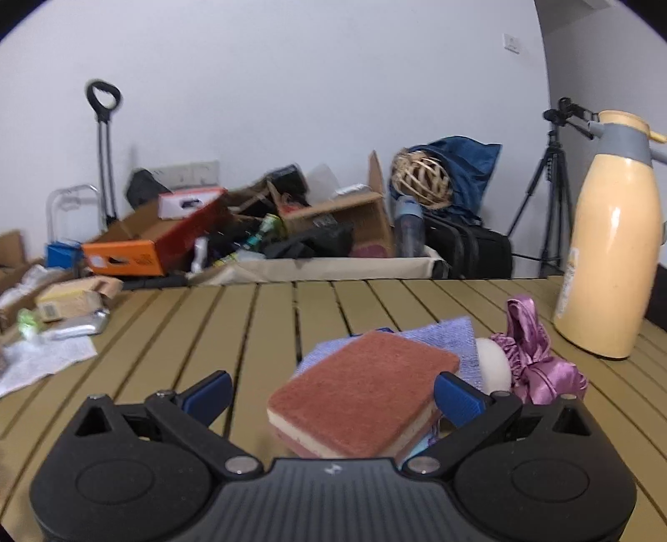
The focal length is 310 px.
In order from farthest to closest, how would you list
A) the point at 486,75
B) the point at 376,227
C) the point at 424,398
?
the point at 486,75 > the point at 376,227 > the point at 424,398

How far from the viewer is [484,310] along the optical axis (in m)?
0.42

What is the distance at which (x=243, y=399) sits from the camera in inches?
9.74

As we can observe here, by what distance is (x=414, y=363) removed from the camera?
169 mm

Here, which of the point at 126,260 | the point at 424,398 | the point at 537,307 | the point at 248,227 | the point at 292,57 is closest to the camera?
the point at 424,398

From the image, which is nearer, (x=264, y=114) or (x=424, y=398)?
(x=424, y=398)

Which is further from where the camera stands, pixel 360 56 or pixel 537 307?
pixel 360 56

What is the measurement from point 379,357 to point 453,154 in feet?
3.06

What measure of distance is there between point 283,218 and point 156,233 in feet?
1.15

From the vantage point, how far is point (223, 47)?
75.0 centimetres

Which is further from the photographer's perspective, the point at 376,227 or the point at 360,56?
the point at 360,56

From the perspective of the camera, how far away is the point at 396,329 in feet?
1.21

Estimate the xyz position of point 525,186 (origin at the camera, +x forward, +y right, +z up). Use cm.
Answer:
(108.7, 82.0, 49.1)

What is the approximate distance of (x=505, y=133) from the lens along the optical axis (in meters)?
1.00

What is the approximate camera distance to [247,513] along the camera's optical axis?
0.04m

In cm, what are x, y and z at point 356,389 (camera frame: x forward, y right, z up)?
(15.5, 1.1, -4.5)

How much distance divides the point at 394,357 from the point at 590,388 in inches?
9.82

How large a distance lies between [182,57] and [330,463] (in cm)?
123.5

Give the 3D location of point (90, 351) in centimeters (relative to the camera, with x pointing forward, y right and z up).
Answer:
(29.3, -30.5, -6.4)

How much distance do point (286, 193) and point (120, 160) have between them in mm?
662

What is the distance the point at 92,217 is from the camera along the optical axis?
34.23 inches

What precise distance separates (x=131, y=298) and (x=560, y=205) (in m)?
1.27

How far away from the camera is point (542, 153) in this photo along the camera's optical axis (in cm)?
104.5
